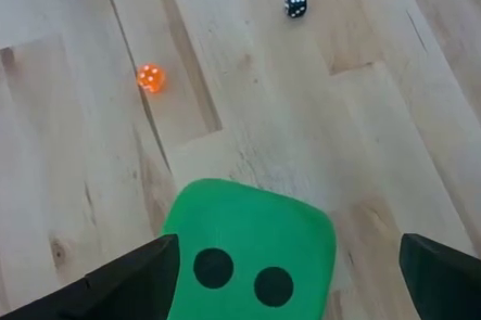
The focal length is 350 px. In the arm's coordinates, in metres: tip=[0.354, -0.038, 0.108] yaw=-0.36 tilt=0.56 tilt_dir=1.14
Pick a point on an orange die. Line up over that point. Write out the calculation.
Orange die: pixel (150, 74)
Where the gripper would land: (279, 250)
Gap right in the picture ≈ -0.081 m
Gap up in the picture ≈ 0.120 m
Picture right, in the arm's axes = (cos(yaw), sin(yaw)) = (cos(-0.36), sin(-0.36)) = (0.936, -0.352)
Picture up, in the arm's axes = (-sin(yaw), cos(yaw)) = (0.352, 0.936)
Move = gap right * picture right + gap up * picture up = -0.081 * (0.936, -0.352) + 0.120 * (0.352, 0.936) = (-0.034, 0.141) m
Target = tip + move = (0.354, -0.038) + (-0.034, 0.141) = (0.320, 0.103) m
Distance to move = sqrt((-0.034)^2 + 0.141^2) = 0.145 m
Already lined up (within 0.02 m)? 0.145 >= 0.02, so no
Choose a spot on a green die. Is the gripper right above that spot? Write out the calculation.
Green die: pixel (255, 235)
Where the gripper would land: (279, 250)
Gap right in the picture ≈ -0.010 m
Gap up in the picture ≈ 0.007 m
Picture right, in the arm's axes = (cos(yaw), sin(yaw)) = (cos(-0.36), sin(-0.36)) = (0.936, -0.352)
Picture up, in the arm's axes = (-sin(yaw), cos(yaw)) = (0.352, 0.936)
Move = gap right * picture right + gap up * picture up = -0.010 * (0.936, -0.352) + 0.007 * (0.352, 0.936) = (-0.007, 0.010) m
Target = tip + move = (0.354, -0.038) + (-0.007, 0.010) = (0.347, -0.028) m
Distance to move = sqrt((-0.007)^2 + 0.010^2) = 0.012 m
Lined up (within 0.02 m)? 0.012 < 0.02, so yes
